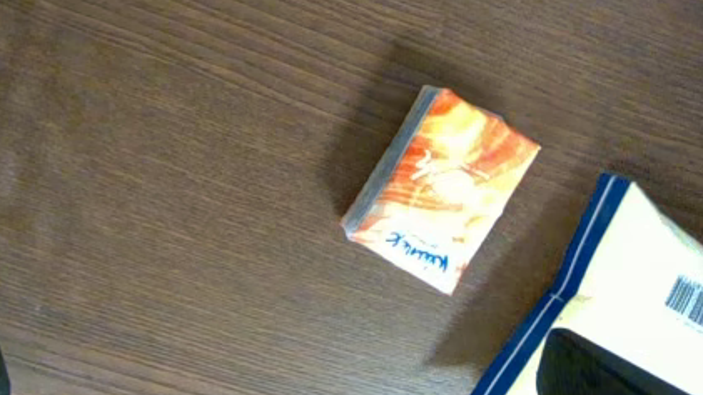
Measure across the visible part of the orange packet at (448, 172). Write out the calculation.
Real size ≈ 7.2 cm
Edges: (394, 262), (485, 112)
Size in the image = √((485 − 394)² + (262 − 112)²) = 175 px
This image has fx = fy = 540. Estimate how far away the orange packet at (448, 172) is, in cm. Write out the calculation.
Depth = focal length × real size / size in the image = 540 × 7.2 / 175 = 22.2 cm
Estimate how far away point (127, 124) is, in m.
0.251
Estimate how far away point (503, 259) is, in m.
0.256
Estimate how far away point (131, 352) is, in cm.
26.3
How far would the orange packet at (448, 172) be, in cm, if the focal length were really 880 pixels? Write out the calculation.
Depth = focal length × real size / size in the image = 880 × 7.2 / 175 = 36.2 cm
